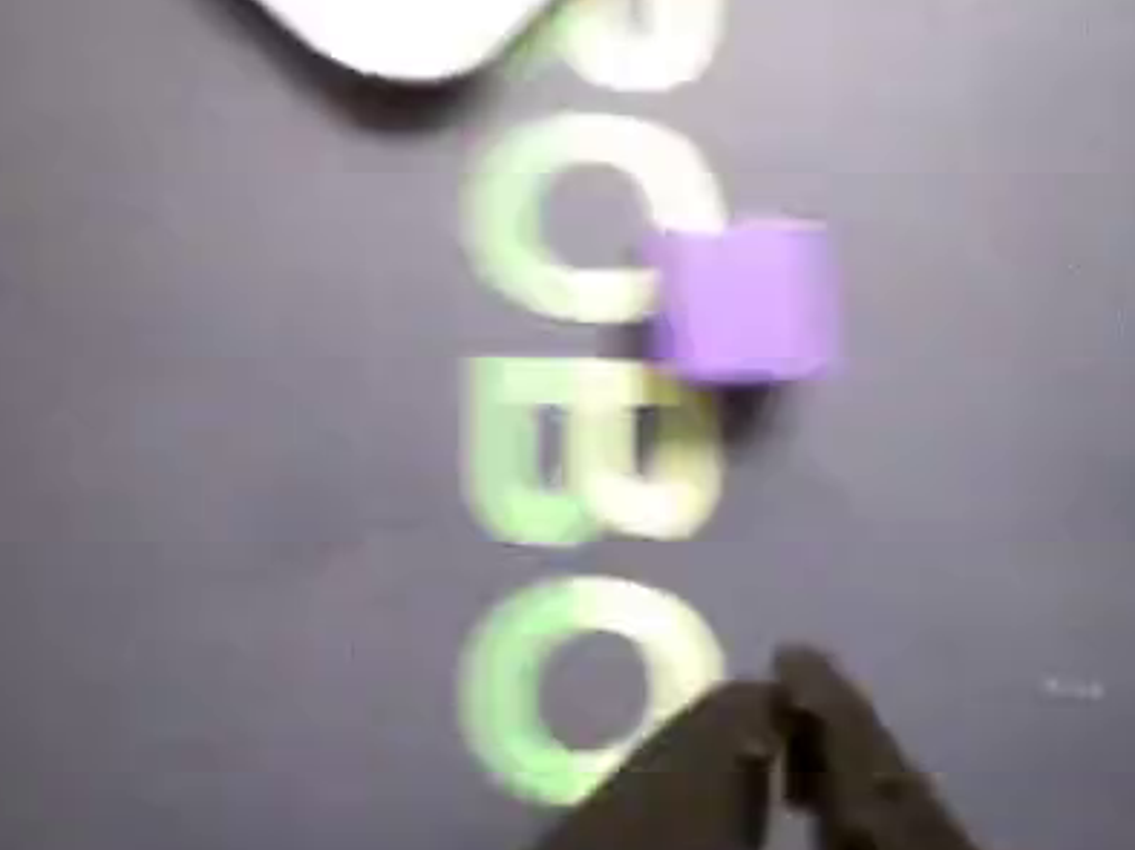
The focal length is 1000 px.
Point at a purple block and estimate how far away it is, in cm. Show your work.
Position in the image: (747, 315)
Edges: (746, 223), (746, 384)
Apparent size = 384 − 223 = 161 px
Actual size ≈ 2.4 cm
Distance = focal length × actual size ÷ apparent size = 1000 × 2.4 ÷ 161 = 14.9 cm
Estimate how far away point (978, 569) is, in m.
0.17
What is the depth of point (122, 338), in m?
0.15
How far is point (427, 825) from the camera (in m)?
0.16
